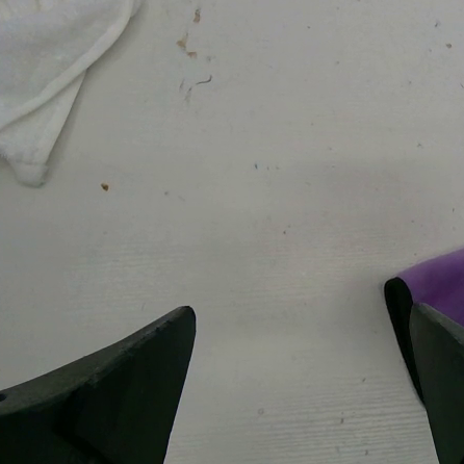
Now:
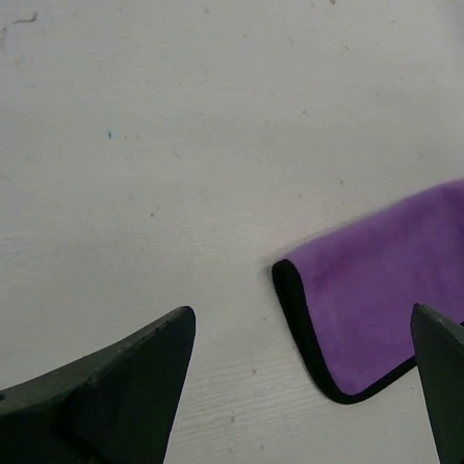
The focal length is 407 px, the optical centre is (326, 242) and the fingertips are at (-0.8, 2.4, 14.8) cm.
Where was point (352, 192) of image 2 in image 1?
[463, 220]
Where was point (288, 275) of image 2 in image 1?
[399, 292]
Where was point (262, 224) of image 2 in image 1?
[378, 245]
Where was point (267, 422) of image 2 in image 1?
[373, 430]
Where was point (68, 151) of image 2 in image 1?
[224, 179]
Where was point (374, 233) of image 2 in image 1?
out of view
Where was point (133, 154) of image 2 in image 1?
[273, 182]
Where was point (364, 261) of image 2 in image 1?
out of view
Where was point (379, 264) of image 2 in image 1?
out of view
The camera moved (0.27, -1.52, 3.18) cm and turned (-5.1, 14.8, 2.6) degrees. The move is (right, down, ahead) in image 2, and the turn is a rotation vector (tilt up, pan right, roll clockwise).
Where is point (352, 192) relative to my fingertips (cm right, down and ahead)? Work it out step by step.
Match in image 1: (463, 220)
Lens distortion: small, but there's too little parallax to triangulate reliably
Depth by eye ~ 37.1 cm
Right of the camera = (x - centre x) * depth / focal length = (352 - 326) * 37.1 / 407 = 2.4 cm
Down from the camera = (y - centre y) * depth / focal length = (192 - 242) * 37.1 / 407 = -4.6 cm
From the fingertips = (right, down, depth) - fingertips = (2.4, -4.6, 37.1) - (-0.8, 2.4, 14.8) = (3.2, -7.0, 22.3) cm
Would the fingertips close on that exact spot? no
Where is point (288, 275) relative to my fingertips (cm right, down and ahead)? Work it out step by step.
Match in image 1: (399, 292)
Lens distortion: small
Without the rotation = (399, 292) rotated by (5.1, -14.8, -2.6) degrees = (294, 254)
Disparity in y = 254 - 275 = -21 px
Pixels from centre = 254 - 242 = 12 px
Depth = (focal length * move down - pixels from centre * move ahead) / disparity = (407 * (-1.52) - 12 * 3.18) / (-21) = (-618.64 - 38.16) / (-21) = -656.8 / (-21) = 31.3 cm
Right of the camera = (x - centre x) * depth / focal length = (288 - 326) * 31.3 / 407 = -2.9 cm
Down from the camera = (y - centre y) * depth / focal length = (275 - 242) * 31.3 / 407 = 2.5 cm
From the fingertips = (right, down, depth) - fingertips = (-2.9, 2.5, 31.3) - (-0.8, 2.4, 14.8) = (-2.1, 0.1, 16.5) cm
Would the fingertips close on that exact spot? no
